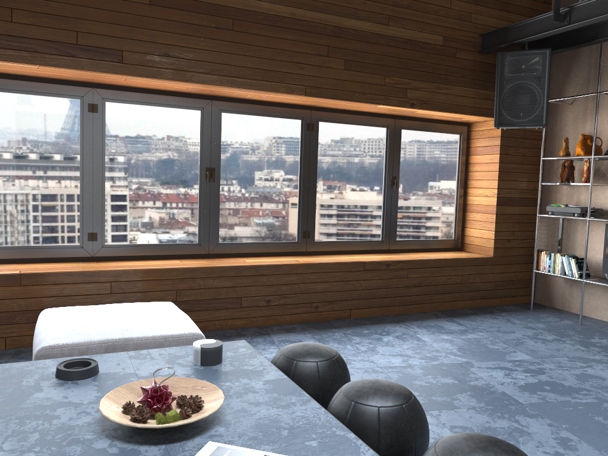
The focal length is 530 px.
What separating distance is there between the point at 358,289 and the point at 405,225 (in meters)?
1.10

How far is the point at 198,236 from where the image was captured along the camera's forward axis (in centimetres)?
464

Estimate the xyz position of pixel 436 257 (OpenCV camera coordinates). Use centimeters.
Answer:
(132, 31, 524)

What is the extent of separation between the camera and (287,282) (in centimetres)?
453

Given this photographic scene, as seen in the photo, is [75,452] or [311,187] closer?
[75,452]

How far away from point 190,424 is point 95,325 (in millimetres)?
1237

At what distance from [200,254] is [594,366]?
3199mm

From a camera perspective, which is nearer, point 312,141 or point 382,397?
point 382,397

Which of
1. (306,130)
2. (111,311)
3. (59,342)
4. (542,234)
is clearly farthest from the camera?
(542,234)

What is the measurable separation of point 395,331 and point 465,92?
245cm

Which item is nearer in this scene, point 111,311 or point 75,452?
point 75,452

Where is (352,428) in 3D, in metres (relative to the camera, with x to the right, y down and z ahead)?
(0.17, 0.71, 1.85)

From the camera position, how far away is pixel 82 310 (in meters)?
3.01

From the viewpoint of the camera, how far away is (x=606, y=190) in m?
5.07

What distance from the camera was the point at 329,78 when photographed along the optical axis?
454cm

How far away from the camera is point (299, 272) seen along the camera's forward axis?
15.0ft

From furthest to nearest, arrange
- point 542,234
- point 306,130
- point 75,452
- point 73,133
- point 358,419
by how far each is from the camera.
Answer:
1. point 542,234
2. point 306,130
3. point 73,133
4. point 358,419
5. point 75,452

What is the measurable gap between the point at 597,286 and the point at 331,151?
292 cm

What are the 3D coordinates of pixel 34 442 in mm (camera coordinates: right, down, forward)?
(-786, 630, 1537)

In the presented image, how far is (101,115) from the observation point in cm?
420

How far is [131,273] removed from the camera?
3969mm

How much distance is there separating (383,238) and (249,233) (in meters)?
1.46

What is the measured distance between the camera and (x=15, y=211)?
402 centimetres
